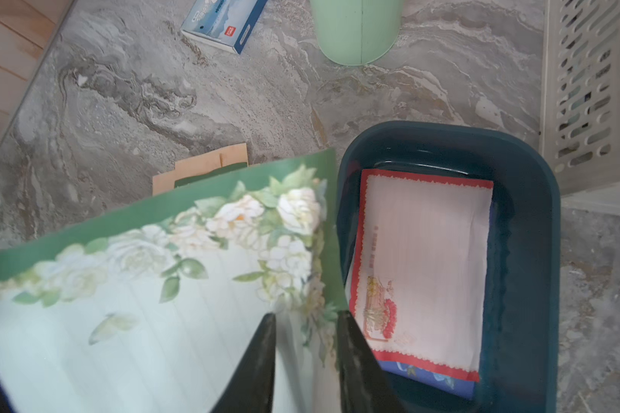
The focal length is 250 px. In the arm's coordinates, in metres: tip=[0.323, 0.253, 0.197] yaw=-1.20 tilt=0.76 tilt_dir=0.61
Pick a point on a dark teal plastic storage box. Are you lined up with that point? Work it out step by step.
Dark teal plastic storage box: pixel (522, 272)
Going straight down, the gripper lands at: (348, 282)
Error right in the picture ≈ 0.143 m
Error up in the picture ≈ 0.013 m
Picture right, in the arm's axes = (cos(yaw), sin(yaw)) = (cos(-1.20), sin(-1.20)) = (0.362, -0.932)
Picture up, in the arm's axes = (-sin(yaw), cos(yaw)) = (0.932, 0.362)
Move = error right · picture right + error up · picture up = 0.143 · (0.362, -0.932) + 0.013 · (0.932, 0.362) = (0.064, -0.129) m
New position = tip + move = (0.323, 0.253) + (0.064, -0.129) = (0.387, 0.124) m
Distance to move = √(0.064² + (-0.129)²) = 0.144 m
Lined up (within 0.02 m)? 0.144 ≥ 0.02, so no
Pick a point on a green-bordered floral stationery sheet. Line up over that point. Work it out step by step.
Green-bordered floral stationery sheet: pixel (137, 312)
Going straight down, the gripper lands at: (348, 282)
Error right in the picture ≈ -0.064 m
Error up in the picture ≈ 0.003 m
Picture right, in the arm's axes = (cos(yaw), sin(yaw)) = (cos(-1.20), sin(-1.20)) = (0.362, -0.932)
Picture up, in the arm's axes = (-sin(yaw), cos(yaw)) = (0.932, 0.362)
Move = error right · picture right + error up · picture up = -0.064 · (0.362, -0.932) + 0.003 · (0.932, 0.362) = (-0.020, 0.061) m
New position = tip + move = (0.323, 0.253) + (-0.020, 0.061) = (0.303, 0.314) m
Distance to move = √((-0.020)² + 0.061²) = 0.064 m
Lined up before the move (within 0.02 m)? 0.064 ≥ 0.02, so no
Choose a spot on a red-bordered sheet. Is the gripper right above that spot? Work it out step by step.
Red-bordered sheet: pixel (425, 249)
Going straight down, the gripper lands at: (348, 282)
Error right in the picture ≈ 0.079 m
Error up in the picture ≈ 0.032 m
Picture right, in the arm's axes = (cos(yaw), sin(yaw)) = (cos(-1.20), sin(-1.20)) = (0.362, -0.932)
Picture up, in the arm's axes = (-sin(yaw), cos(yaw)) = (0.932, 0.362)
Move = error right · picture right + error up · picture up = 0.079 · (0.362, -0.932) + 0.032 · (0.932, 0.362) = (0.058, -0.062) m
New position = tip + move = (0.323, 0.253) + (0.058, -0.062) = (0.381, 0.191) m
Distance to move = √(0.058² + (-0.062)²) = 0.085 m
Lined up (within 0.02 m)? 0.085 ≥ 0.02, so no
